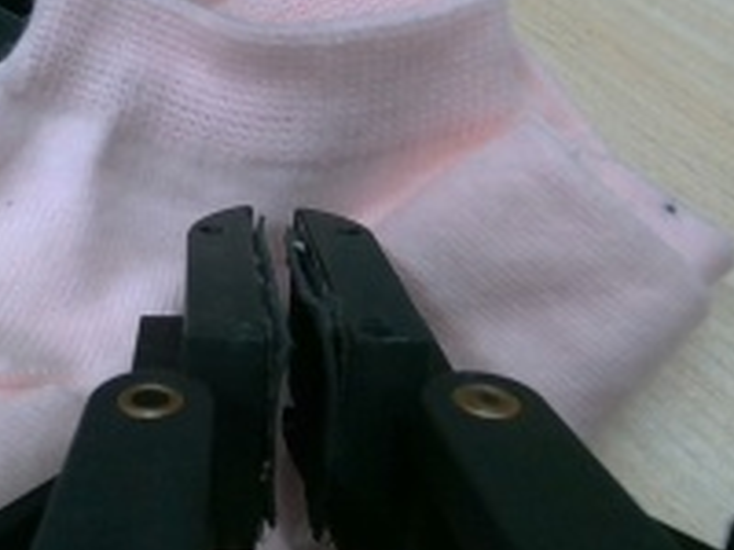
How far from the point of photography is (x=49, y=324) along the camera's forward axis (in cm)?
9.0

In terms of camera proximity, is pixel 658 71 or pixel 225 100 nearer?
pixel 225 100

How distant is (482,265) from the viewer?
0.297ft

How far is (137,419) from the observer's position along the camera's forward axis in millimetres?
63

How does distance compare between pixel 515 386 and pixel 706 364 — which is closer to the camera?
pixel 515 386

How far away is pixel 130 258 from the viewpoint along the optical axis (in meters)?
0.093

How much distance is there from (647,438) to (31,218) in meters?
0.086

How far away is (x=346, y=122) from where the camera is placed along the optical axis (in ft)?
0.306

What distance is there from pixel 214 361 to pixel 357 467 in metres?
0.016

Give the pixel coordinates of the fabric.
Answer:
(284, 236)

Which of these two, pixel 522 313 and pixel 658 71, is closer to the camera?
pixel 522 313

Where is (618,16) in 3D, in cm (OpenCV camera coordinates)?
(4.2, -4.5, 14.6)

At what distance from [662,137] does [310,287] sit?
77 millimetres

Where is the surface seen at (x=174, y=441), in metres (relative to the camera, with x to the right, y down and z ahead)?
(-0.015, 0.013, 0.061)

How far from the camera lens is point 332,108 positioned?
0.302 ft

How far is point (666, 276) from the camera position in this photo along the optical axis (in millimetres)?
106

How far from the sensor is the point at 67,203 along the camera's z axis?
0.089 metres
